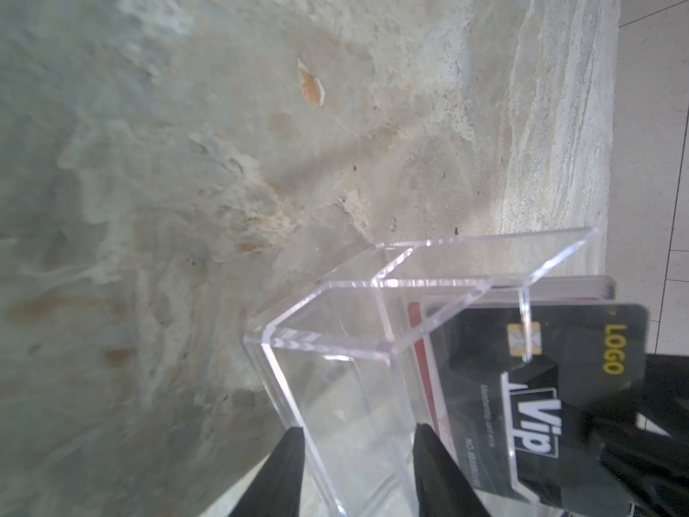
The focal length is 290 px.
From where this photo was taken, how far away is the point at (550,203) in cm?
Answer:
21.9cm
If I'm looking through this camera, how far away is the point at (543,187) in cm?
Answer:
20.7cm
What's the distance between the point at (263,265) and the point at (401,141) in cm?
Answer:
7.2cm
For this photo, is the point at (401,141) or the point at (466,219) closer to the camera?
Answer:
the point at (401,141)
